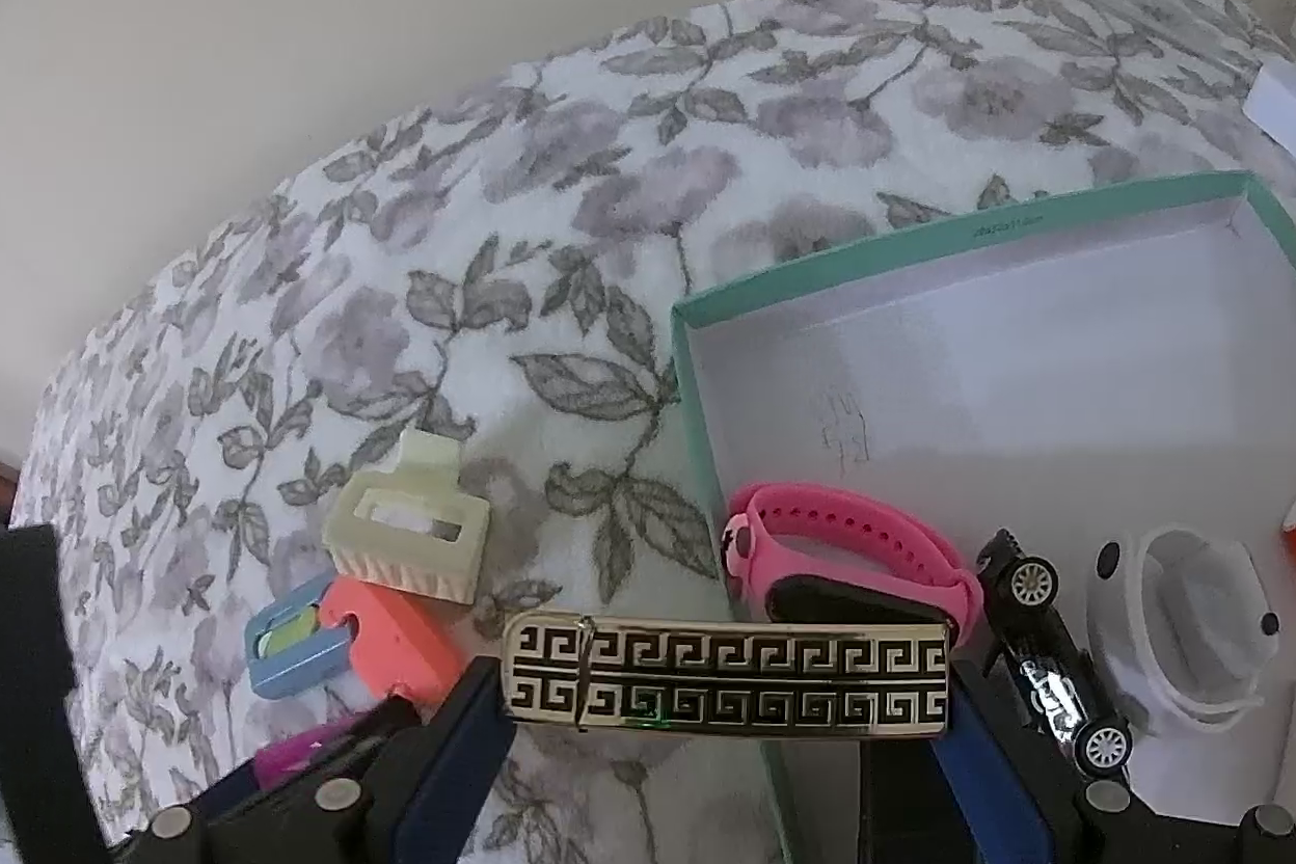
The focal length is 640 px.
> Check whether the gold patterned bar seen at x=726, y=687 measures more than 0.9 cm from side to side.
yes
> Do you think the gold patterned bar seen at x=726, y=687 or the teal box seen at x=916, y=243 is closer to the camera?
the gold patterned bar
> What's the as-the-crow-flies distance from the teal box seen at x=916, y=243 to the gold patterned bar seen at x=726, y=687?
14.8 cm
